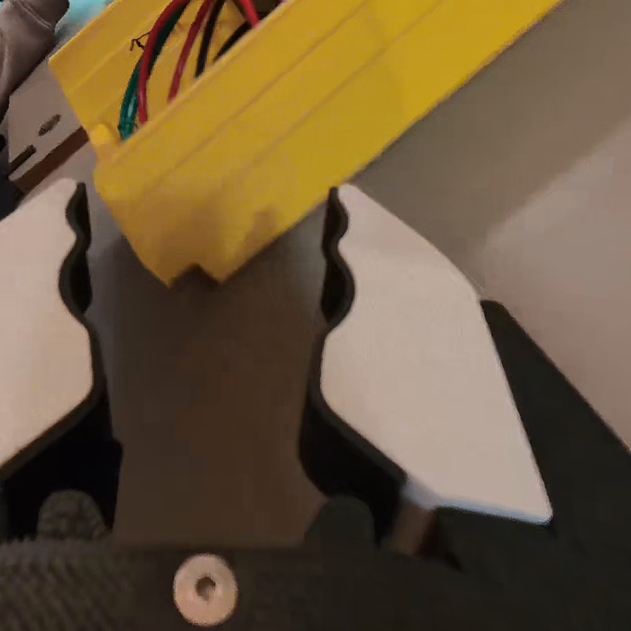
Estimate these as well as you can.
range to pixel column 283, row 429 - 22.8 cm
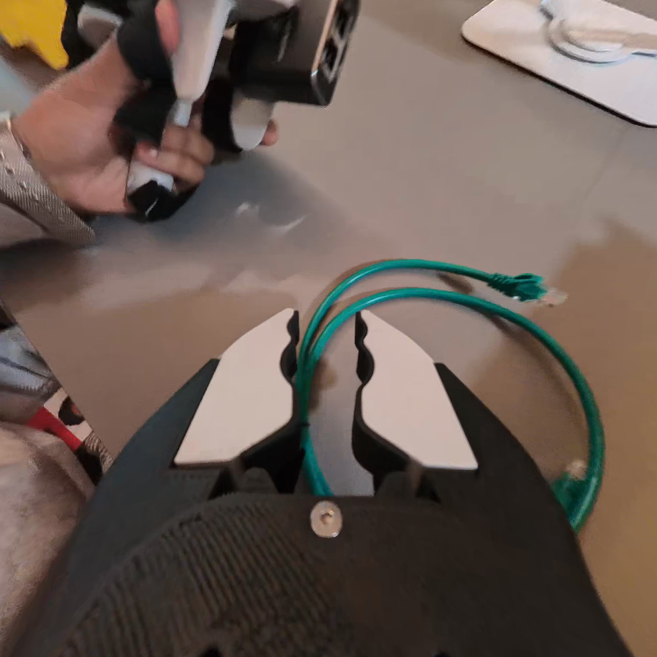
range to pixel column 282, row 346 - 10.1 cm
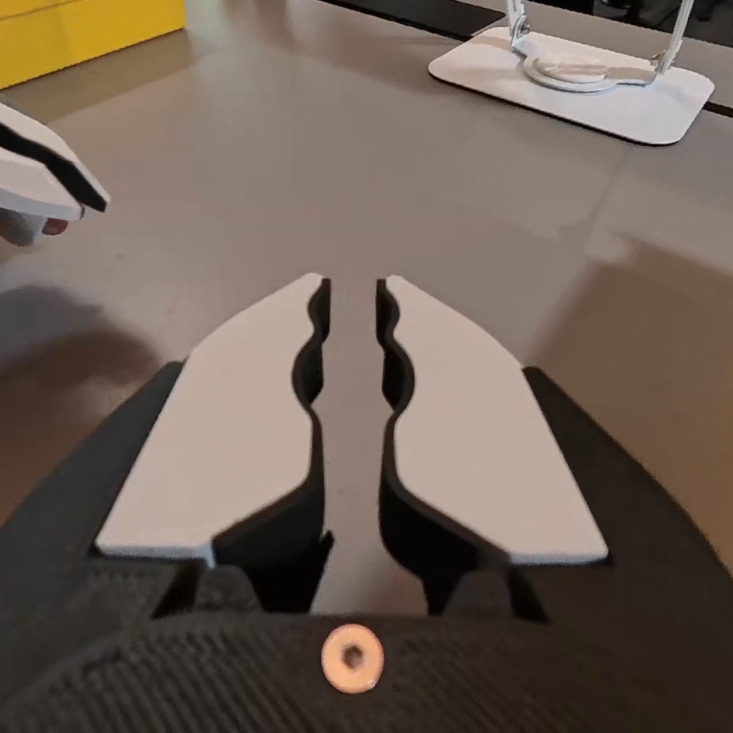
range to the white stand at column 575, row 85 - 41.8 cm
